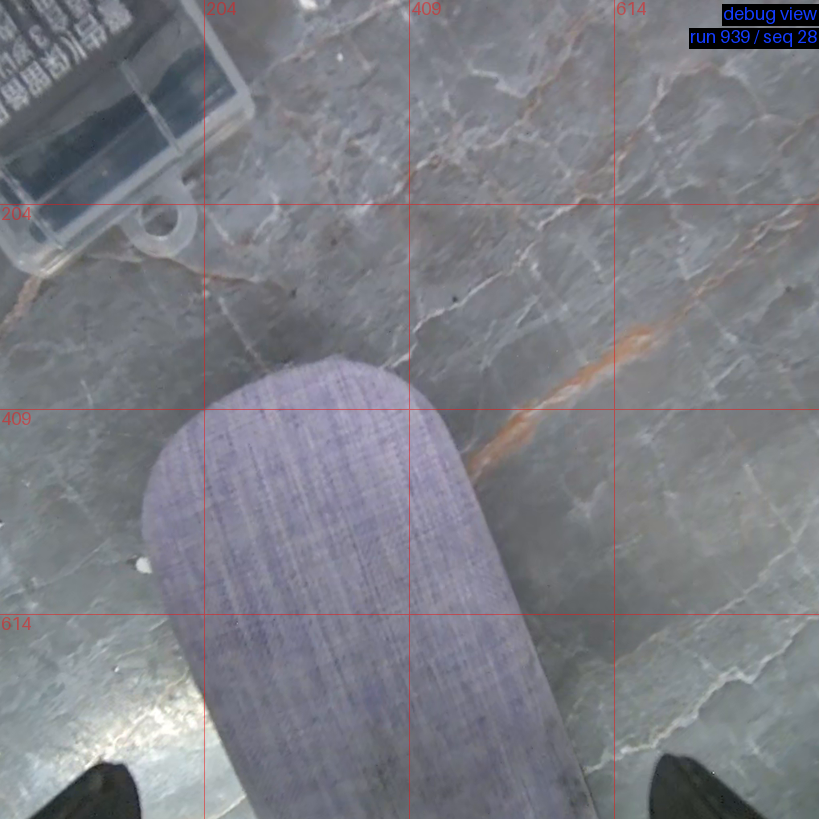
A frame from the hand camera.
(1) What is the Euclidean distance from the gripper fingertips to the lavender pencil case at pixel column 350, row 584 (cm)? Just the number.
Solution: 3.5
